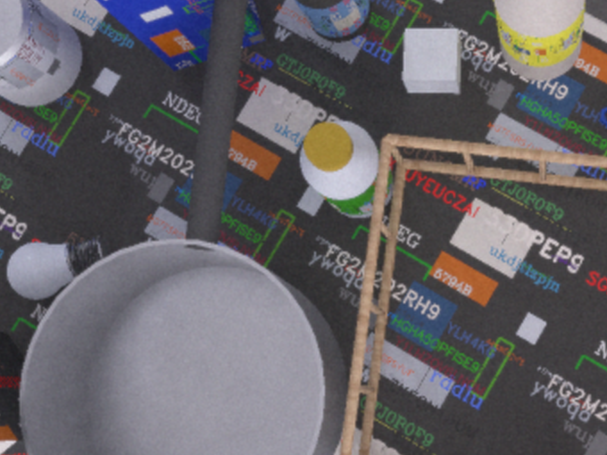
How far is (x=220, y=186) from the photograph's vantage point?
2.841 feet

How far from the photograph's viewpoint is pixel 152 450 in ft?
3.166

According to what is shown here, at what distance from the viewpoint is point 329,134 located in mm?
828

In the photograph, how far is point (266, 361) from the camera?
958mm

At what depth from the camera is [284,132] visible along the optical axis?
98.4cm

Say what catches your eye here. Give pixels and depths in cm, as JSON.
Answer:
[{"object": "bulb", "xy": [52, 264], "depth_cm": 96.5}, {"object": "block", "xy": [432, 61], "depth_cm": 93.1}]

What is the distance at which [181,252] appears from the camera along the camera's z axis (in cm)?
90.5

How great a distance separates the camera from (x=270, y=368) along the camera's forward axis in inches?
37.69

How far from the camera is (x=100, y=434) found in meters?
0.974
